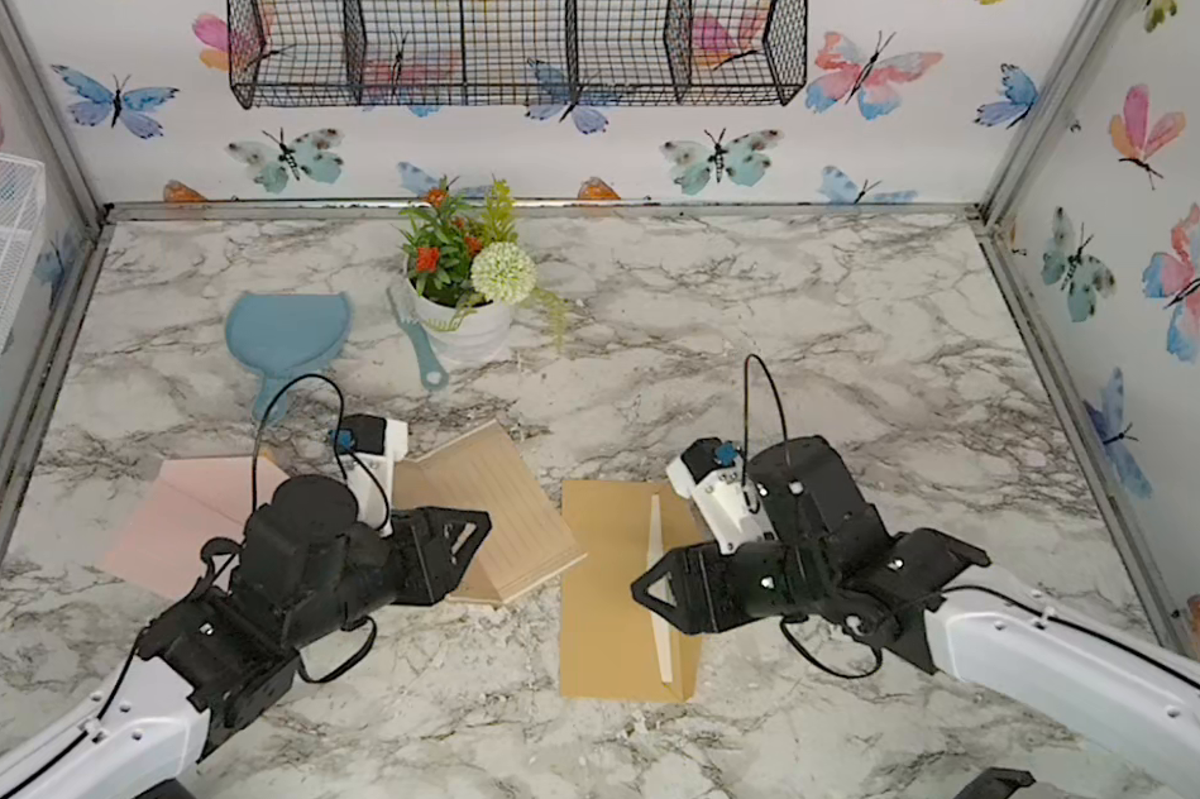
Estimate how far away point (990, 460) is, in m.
1.01
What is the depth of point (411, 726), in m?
0.84
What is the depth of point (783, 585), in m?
0.70
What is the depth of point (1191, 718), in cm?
46.7
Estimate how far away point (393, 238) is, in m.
0.99
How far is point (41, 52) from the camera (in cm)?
108.1
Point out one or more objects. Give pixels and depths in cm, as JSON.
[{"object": "white pot with flowers", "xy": [465, 268], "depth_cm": 97.3}]
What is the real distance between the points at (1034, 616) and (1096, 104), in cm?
75.7
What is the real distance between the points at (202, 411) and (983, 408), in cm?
85.7
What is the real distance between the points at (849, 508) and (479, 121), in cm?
69.0
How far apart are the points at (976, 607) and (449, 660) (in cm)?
47.5
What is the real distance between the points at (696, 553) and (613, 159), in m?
0.62
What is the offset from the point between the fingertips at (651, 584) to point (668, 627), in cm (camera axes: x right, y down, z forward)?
2.5, 5.8, 5.9
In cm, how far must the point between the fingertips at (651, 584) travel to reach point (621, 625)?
8.7
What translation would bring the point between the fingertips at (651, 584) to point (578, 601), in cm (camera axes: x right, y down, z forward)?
-5.7, 3.9, 8.0
